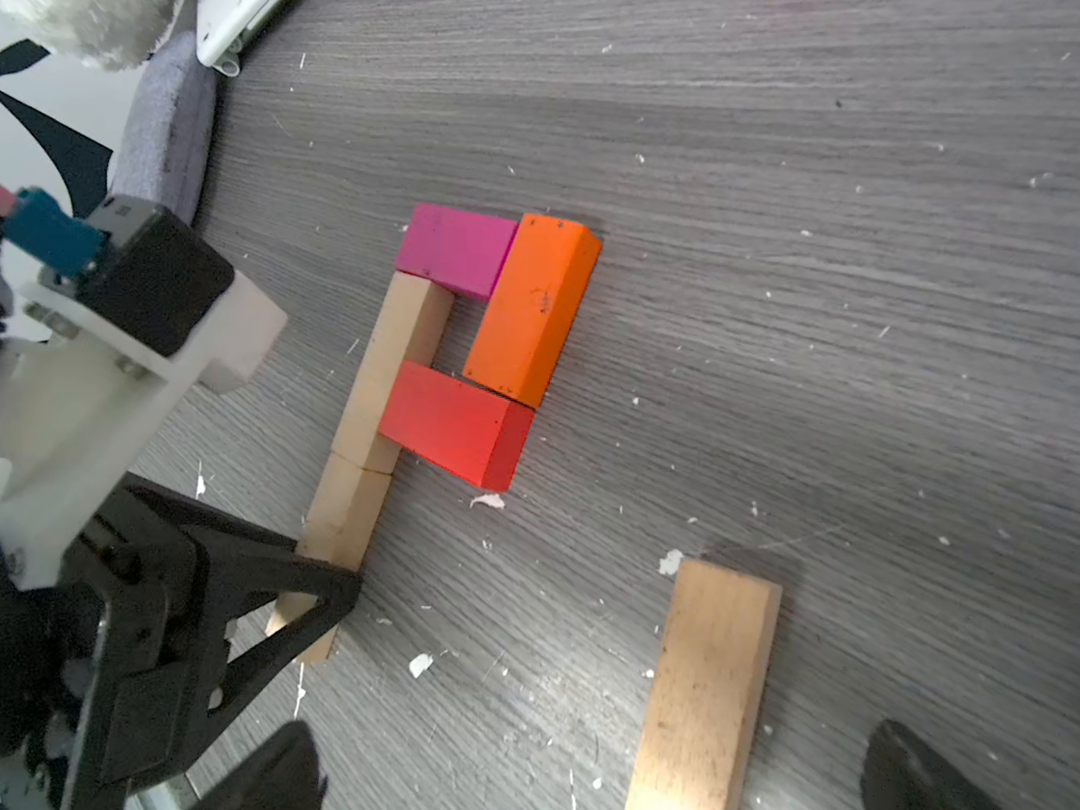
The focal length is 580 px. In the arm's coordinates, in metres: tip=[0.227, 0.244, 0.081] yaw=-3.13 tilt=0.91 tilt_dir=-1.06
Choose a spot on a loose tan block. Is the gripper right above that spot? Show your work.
Loose tan block: at (699, 738)
Spot straight below the gripper: (723, 705)
Gap right in the image ≈ -0.006 m
Gap up in the image ≈ -0.008 m
Image right, in the arm's axes = (cos(yaw), sin(yaw)) = (cos(-3.13), sin(-3.13)) = (-1.000, -0.012)
Image up, in the arm's axes = (-sin(yaw), cos(yaw)) = (0.012, -1.000)
Move = gap right × image right + gap up × image up = -0.006 × (-1.000, -0.012) + (-0.008) × (0.012, -1.000) = (0.006, 0.008) m
Target = tip + move = (0.227, 0.244) + (0.006, 0.008) = (0.233, 0.252) m
Distance to move = √(0.006² + 0.008²) = 0.010 m
Lined up (within 0.02 m)? 0.010 < 0.02, so yes
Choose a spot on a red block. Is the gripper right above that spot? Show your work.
Red block: at (457, 425)
Spot straight below the gripper: (723, 705)
Gap right in the image ≈ -0.092 m
Gap up in the image ≈ 0.078 m
Image right, in the arm's axes = (cos(yaw), sin(yaw)) = (cos(-3.13), sin(-3.13)) = (-1.000, -0.012)
Image up, in the arm's axes = (-sin(yaw), cos(yaw)) = (0.012, -1.000)
Move = gap right × image right + gap up × image up = -0.092 × (-1.000, -0.012) + 0.078 × (0.012, -1.000) = (0.093, -0.077) m
Target = tip + move = (0.227, 0.244) + (0.093, -0.077) = (0.320, 0.167) m
Distance to move = √(0.093² + (-0.077)²) = 0.121 m
Lined up (within 0.02 m)? 0.121 ≥ 0.02, so no
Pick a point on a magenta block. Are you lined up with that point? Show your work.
Magenta block: at (457, 249)
Spot straight below the gripper: (723, 705)
Gap right in the image ≈ -0.096 m
Gap up in the image ≈ 0.144 m
Image right, in the arm's axes = (cos(yaw), sin(yaw)) = (cos(-3.13), sin(-3.13)) = (-1.000, -0.012)
Image up, in the arm's axes = (-sin(yaw), cos(yaw)) = (0.012, -1.000)
Move = gap right × image right + gap up × image up = -0.096 × (-1.000, -0.012) + 0.144 × (0.012, -1.000) = (0.098, -0.143) m
Target = tip + move = (0.227, 0.244) + (0.098, -0.143) = (0.325, 0.101) m
Distance to move = √(0.098² + (-0.143)²) = 0.173 m
Lined up (within 0.02 m)? 0.173 ≥ 0.02, so no
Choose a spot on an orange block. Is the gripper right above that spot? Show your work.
Orange block: at (531, 307)
Spot straight below the gripper: (723, 705)
Gap right in the image ≈ -0.060 m
Gap up in the image ≈ 0.112 m
Image right, in the arm's axes = (cos(yaw), sin(yaw)) = (cos(-3.13), sin(-3.13)) = (-1.000, -0.012)
Image up, in the arm's axes = (-sin(yaw), cos(yaw)) = (0.012, -1.000)
Move = gap right × image right + gap up × image up = -0.060 × (-1.000, -0.012) + 0.112 × (0.012, -1.000) = (0.061, -0.111) m
Target = tip + move = (0.227, 0.244) + (0.061, -0.111) = (0.288, 0.133) m
Distance to move = √(0.061² + (-0.111)²) = 0.127 m
Lined up (within 0.02 m)? 0.127 ≥ 0.02, so no
